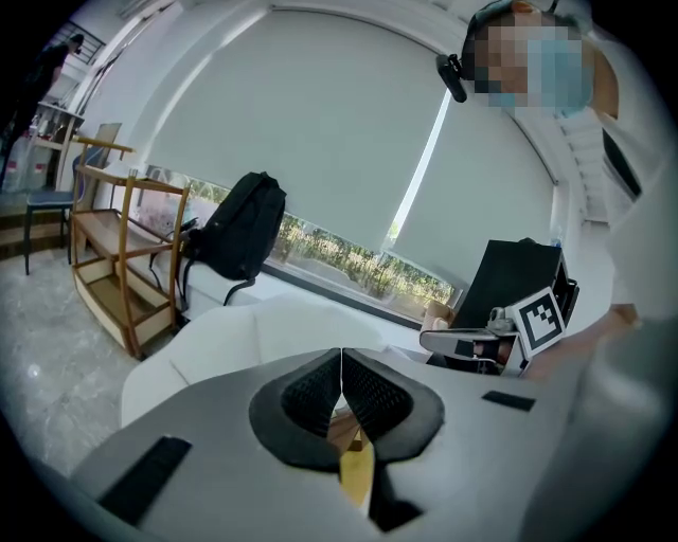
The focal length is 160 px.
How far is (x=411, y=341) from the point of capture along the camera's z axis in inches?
32.07

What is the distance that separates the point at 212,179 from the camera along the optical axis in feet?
2.112

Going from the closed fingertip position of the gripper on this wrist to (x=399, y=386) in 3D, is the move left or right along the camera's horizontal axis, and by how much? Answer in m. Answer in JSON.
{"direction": "right", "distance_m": 0.018}

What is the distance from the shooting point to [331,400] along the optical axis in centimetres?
8.4

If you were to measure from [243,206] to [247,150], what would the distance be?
0.337 metres

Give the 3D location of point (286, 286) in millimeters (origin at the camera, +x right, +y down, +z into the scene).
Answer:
(-286, 86, 822)

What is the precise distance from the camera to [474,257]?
34.13 inches

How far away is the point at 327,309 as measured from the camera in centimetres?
54.3

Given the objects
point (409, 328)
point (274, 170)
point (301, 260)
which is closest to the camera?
point (274, 170)

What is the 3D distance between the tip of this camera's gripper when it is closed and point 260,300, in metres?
0.581

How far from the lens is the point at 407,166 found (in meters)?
0.737

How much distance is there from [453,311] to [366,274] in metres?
0.662

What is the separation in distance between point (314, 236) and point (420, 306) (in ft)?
3.214

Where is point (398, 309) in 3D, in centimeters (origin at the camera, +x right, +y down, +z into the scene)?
(43.7, 29.5, 113.2)

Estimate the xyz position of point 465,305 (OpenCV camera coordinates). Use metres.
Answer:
(0.584, 0.165, 0.624)

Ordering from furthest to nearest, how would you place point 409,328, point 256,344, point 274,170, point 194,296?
point 409,328
point 274,170
point 194,296
point 256,344

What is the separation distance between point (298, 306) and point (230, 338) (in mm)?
222

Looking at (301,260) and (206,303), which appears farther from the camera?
(301,260)

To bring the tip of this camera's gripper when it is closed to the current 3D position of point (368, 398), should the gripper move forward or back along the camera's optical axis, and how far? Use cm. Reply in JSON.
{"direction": "back", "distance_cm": 3.7}

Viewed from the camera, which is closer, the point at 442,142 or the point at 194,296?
the point at 194,296

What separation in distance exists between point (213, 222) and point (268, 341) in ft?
1.811

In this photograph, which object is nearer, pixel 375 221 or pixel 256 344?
pixel 256 344

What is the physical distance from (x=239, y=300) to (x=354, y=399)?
0.645 m

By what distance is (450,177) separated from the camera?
2.462 ft

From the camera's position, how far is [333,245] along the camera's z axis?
3.760ft

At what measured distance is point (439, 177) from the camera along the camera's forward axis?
74.8 centimetres

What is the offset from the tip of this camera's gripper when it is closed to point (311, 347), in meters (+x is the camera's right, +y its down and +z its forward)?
(-0.098, 0.193, 0.362)
